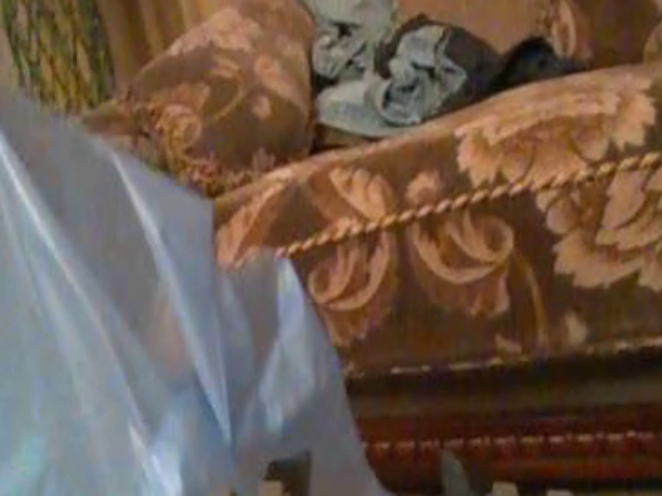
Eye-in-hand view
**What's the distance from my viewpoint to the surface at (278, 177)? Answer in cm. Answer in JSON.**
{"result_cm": 97.7}

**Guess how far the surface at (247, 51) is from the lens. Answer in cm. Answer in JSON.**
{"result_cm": 116.1}

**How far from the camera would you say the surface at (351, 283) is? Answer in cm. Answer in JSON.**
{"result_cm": 82.1}

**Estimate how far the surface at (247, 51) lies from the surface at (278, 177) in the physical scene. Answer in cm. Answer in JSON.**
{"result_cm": 28.0}

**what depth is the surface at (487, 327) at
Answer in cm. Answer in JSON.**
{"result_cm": 75.5}

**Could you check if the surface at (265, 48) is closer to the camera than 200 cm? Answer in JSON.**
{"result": true}

